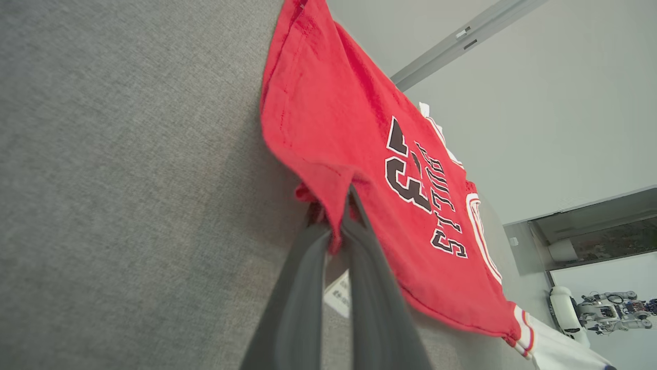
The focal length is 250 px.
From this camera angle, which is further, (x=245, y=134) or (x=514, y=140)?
(x=514, y=140)

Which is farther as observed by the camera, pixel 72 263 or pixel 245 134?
pixel 245 134

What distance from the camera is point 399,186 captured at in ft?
0.847

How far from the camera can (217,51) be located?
0.162 m

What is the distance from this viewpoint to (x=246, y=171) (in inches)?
5.85

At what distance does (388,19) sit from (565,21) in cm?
43.1

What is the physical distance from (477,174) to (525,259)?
2638mm

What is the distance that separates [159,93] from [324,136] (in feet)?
0.367

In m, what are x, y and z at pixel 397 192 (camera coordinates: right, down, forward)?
(0.069, 0.016, 0.251)

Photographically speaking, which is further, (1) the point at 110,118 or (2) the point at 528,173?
(2) the point at 528,173

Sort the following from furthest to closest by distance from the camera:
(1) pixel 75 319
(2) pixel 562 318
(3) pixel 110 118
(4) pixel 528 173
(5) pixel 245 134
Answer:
(2) pixel 562 318
(4) pixel 528 173
(5) pixel 245 134
(3) pixel 110 118
(1) pixel 75 319

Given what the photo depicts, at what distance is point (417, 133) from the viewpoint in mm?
363

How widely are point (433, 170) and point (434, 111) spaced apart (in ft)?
1.803

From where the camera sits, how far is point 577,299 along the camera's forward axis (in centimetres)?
289.6

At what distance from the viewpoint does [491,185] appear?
105.3 centimetres

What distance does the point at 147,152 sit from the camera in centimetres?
11.7

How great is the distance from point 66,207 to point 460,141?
100.5 centimetres

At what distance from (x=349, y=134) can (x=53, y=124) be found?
0.616 ft

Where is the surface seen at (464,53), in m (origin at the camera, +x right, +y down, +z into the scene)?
(0.372, -0.337, 0.678)

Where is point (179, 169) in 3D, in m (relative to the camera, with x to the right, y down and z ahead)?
(-0.075, -0.003, 0.124)

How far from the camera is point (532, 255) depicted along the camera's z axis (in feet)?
10.501

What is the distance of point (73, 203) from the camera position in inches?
3.72

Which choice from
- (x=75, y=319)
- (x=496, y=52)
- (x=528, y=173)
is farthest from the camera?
(x=528, y=173)
